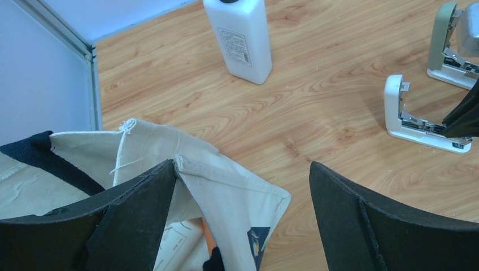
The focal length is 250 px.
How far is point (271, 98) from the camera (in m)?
0.434
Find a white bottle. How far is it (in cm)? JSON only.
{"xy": [236, 16], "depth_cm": 31.3}
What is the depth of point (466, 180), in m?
0.331
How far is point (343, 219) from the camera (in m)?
0.100
